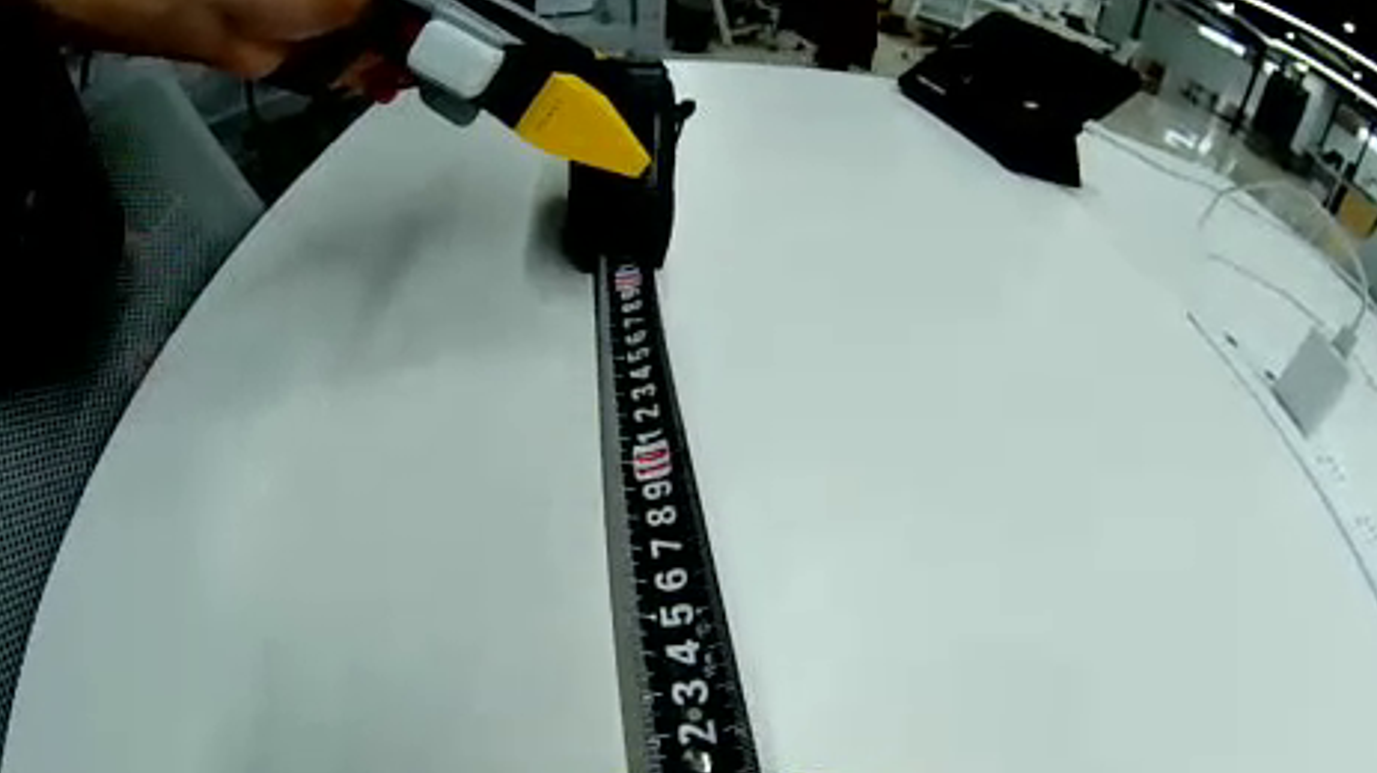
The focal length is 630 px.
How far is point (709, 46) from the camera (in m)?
3.590
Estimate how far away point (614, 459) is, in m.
0.187
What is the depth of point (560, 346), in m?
0.228
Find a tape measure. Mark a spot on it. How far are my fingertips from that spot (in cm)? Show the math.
Where the fingertips would meet: at (737, 754), depth ≈ 12.5 cm
Tape measure: at (700, 747), depth ≈ 12.1 cm
Forward = object depth − fingertip depth = 12.1 − 12.5 = -0.4 cm
Right of the fingertips ≈ -0.8 cm
Down from the fingertips ≈ -0.4 cm
Distance = √(forward² + right² + down²) = √((-0.4)² + (-0.8)² + (-0.4)²) = 1.0 cm
